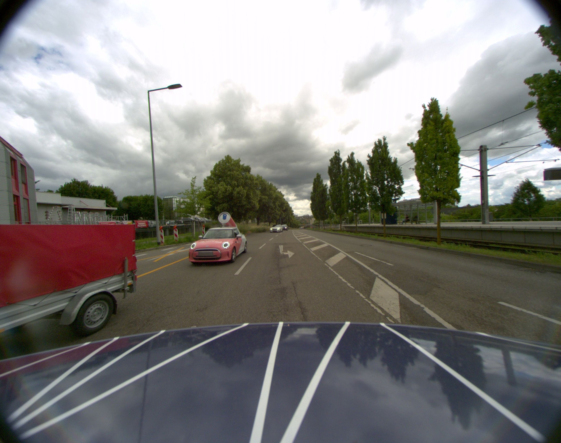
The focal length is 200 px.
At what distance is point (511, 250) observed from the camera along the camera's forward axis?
9.89 m

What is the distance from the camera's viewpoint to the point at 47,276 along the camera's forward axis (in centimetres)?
245

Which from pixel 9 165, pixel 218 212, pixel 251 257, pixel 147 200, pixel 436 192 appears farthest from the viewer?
pixel 147 200

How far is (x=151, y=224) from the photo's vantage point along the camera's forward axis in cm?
2662

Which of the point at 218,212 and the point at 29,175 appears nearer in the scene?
the point at 29,175

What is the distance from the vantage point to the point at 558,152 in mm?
6104

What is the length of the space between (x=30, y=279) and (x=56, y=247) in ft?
1.44

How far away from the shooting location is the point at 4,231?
524 inches

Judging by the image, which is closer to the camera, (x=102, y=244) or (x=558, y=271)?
(x=102, y=244)

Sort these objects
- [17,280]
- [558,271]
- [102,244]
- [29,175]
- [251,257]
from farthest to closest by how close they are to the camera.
[29,175] > [251,257] > [558,271] > [102,244] > [17,280]

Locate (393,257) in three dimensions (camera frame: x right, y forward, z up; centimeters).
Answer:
(490, 863, -148)

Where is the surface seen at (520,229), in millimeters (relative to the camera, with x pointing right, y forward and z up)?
(13688, 11272, -319)

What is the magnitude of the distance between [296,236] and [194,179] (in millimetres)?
12331

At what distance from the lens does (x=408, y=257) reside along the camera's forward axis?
836cm

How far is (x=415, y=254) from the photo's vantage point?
9.01 metres

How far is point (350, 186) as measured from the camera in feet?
73.2

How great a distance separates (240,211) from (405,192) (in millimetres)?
19789

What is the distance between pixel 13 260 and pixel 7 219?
63.8 ft

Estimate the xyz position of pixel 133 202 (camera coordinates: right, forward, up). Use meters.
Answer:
(-50.71, 67.42, 7.16)

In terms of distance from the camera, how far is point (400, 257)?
8.42 m

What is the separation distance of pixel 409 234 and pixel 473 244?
875 centimetres

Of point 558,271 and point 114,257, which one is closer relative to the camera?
point 114,257

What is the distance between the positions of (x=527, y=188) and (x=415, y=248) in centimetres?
2568
